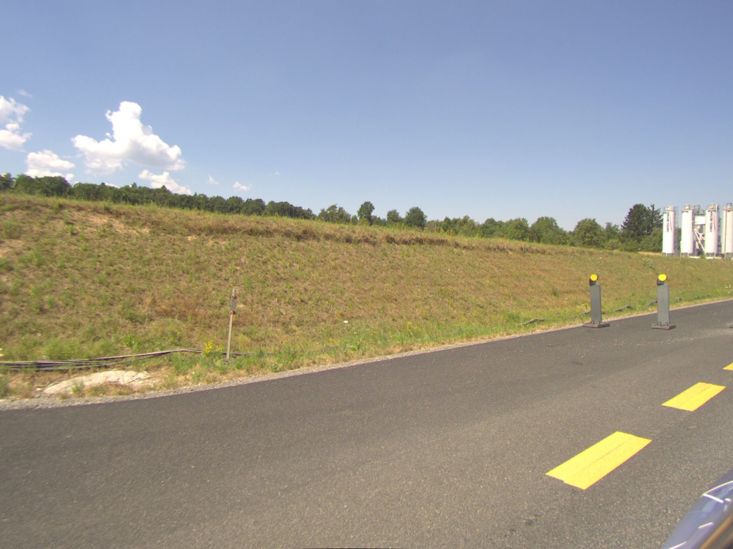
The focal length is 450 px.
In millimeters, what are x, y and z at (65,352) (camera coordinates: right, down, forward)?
(-5099, 1278, 7566)

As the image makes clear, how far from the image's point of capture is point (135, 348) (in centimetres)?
821

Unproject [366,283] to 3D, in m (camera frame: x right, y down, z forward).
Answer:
(0.00, 0.28, 14.29)

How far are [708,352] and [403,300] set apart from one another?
764 centimetres

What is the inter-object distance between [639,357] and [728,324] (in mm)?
7517

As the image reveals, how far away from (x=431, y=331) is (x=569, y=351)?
14.1 feet

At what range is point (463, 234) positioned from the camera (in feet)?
84.9

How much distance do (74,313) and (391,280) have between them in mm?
9231

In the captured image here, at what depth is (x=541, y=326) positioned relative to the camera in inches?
540

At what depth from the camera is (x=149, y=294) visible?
31.9ft

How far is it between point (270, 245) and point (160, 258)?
339cm

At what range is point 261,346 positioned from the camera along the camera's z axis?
31.4 ft

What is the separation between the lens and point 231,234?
1340cm

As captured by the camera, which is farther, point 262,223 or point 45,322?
point 262,223

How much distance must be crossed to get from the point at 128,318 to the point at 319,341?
13.2 feet

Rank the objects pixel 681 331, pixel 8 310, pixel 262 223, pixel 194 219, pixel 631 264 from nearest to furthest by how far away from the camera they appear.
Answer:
pixel 8 310
pixel 681 331
pixel 194 219
pixel 262 223
pixel 631 264

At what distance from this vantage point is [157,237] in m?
12.0

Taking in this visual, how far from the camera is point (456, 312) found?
14.9 m

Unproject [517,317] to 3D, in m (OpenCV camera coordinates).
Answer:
(5.11, 1.38, 15.54)

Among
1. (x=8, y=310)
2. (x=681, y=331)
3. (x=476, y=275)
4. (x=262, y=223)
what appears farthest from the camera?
(x=476, y=275)

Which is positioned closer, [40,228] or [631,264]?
[40,228]

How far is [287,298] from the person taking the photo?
38.6 ft

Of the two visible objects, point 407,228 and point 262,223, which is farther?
point 407,228
